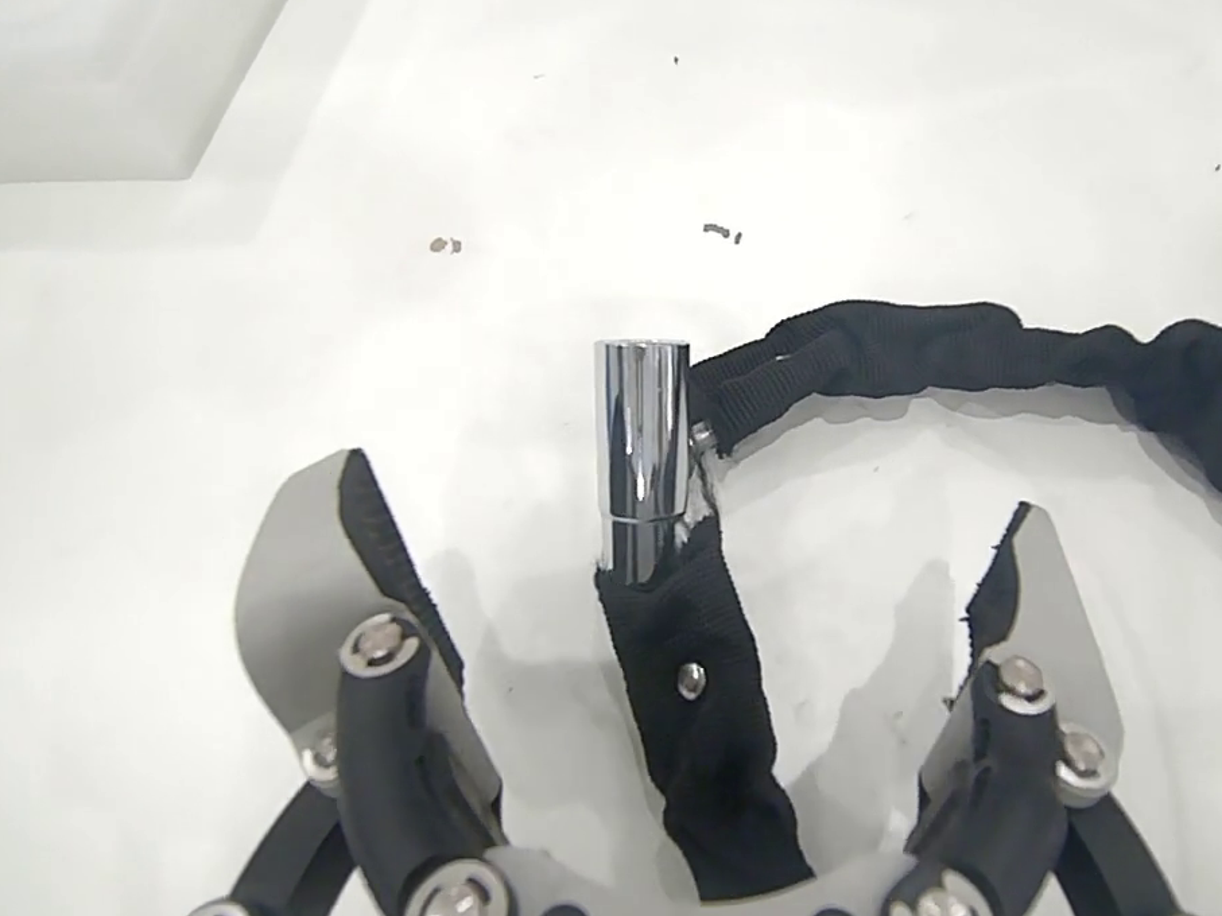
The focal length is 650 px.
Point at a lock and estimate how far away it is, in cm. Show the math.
Position in the image: (641, 465)
Opposite edges: (643, 339), (649, 582)
Apparent size = sqrt((649 - 643)**2 + (582 - 339)**2) = 243 px
Real size ~ 4.6 cm
Depth = focal length * real size / apparent size = 650 * 4.6 / 243 = 12.3 cm
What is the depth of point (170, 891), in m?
0.12
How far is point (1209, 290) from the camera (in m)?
0.18
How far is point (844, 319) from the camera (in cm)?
15.4
